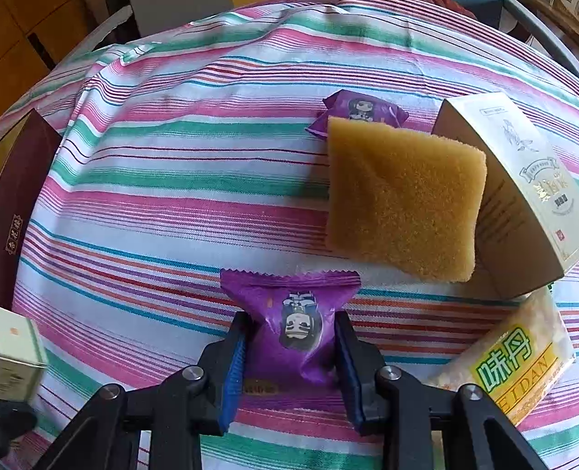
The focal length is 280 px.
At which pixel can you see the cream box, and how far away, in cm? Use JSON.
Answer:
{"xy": [526, 181], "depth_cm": 8.7}

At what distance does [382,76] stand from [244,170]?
0.448 ft

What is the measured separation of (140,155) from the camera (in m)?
0.178

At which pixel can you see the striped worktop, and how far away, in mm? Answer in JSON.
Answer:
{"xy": [168, 181], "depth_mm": 166}

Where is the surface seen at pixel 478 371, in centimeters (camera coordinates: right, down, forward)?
(7.6, 5.4, 8.5)

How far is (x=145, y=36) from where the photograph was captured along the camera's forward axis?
70.3cm

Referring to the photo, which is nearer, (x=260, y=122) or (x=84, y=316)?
(x=84, y=316)

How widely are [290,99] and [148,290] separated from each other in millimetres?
156

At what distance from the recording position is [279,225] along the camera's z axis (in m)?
0.145

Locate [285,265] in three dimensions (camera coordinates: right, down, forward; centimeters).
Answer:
(-0.2, 1.4, 13.5)

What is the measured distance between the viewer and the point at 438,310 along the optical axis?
0.117 meters

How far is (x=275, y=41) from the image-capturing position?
203 millimetres

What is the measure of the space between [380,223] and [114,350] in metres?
0.147

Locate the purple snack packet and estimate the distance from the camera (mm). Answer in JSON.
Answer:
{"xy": [297, 332], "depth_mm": 92}

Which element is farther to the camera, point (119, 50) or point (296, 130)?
point (119, 50)

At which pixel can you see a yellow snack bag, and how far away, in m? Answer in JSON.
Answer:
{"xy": [517, 364], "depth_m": 0.081}

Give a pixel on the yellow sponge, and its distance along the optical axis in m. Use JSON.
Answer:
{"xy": [402, 199], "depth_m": 0.095}

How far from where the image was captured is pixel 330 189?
0.112m

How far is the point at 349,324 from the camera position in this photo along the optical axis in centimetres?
10.3

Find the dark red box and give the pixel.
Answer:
(17, 199)

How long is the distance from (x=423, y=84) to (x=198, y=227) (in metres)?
0.197

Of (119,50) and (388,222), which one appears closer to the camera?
(388,222)

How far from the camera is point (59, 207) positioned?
0.571 feet
